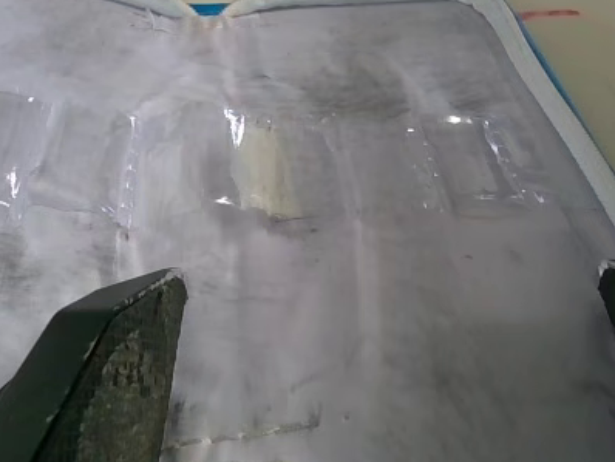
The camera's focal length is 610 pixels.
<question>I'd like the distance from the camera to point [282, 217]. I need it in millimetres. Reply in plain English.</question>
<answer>Roughly 113 mm.</answer>
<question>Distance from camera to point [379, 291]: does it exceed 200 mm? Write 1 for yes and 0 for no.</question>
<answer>0</answer>
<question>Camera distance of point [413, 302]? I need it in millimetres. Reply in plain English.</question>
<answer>Close to 101 mm.</answer>
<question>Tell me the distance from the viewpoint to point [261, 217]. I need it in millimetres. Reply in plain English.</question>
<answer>Close to 113 mm.</answer>
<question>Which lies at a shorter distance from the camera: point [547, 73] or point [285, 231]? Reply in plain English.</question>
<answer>It's point [285, 231].</answer>
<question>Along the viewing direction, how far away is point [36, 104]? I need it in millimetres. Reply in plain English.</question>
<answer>It's about 126 mm away.</answer>
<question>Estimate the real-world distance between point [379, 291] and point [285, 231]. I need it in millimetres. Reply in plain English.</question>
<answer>My estimate is 21 mm.</answer>
